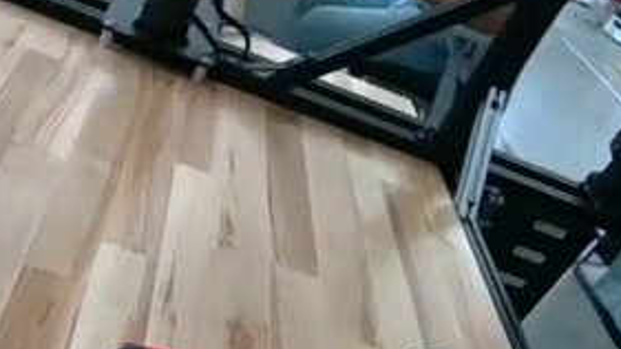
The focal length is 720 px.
- Which is further into the scene, point 575,38 or point 334,1?
- Point 575,38.
- Which is the closer of the two, point 301,180 or point 180,180?
- Point 180,180.
- How far is point 67,294 from where the picture was taken?
- 440 millimetres.
- depth from camera for point 60,263
- 461 millimetres.
